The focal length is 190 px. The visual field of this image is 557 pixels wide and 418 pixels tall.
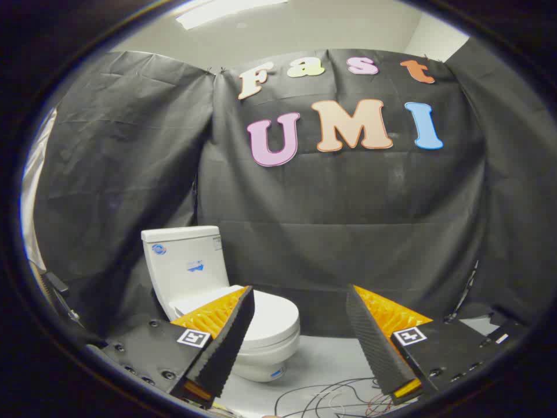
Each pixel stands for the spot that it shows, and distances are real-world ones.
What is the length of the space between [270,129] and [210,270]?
809 mm

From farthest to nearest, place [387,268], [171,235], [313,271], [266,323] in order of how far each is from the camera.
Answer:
[313,271] → [387,268] → [171,235] → [266,323]

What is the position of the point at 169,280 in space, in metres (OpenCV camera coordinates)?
(-0.415, 0.291, 0.570)

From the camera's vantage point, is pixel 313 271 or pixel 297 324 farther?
pixel 313 271

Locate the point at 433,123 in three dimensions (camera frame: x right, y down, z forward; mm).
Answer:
(706, -488, 585)

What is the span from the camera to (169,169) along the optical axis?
829 millimetres

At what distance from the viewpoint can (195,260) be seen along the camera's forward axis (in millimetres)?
672

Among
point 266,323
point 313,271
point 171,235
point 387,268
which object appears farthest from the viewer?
point 313,271

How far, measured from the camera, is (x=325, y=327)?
786 millimetres

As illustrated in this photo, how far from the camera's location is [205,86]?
991mm

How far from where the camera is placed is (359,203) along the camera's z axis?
2.481ft

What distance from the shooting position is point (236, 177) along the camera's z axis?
0.975 meters

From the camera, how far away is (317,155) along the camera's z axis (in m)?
0.806

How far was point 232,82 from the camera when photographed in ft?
3.274

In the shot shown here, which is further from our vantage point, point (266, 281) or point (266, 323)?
point (266, 281)

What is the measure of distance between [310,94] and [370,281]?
3.561ft

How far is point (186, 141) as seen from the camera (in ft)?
2.942

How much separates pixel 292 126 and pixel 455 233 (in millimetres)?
961

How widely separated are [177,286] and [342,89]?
4.103 ft

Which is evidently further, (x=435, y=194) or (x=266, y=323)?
(x=435, y=194)

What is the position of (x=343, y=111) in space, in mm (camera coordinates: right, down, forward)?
(281, -525, 739)

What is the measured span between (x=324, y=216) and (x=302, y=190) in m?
0.162

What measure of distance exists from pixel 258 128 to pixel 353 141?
49.0 cm
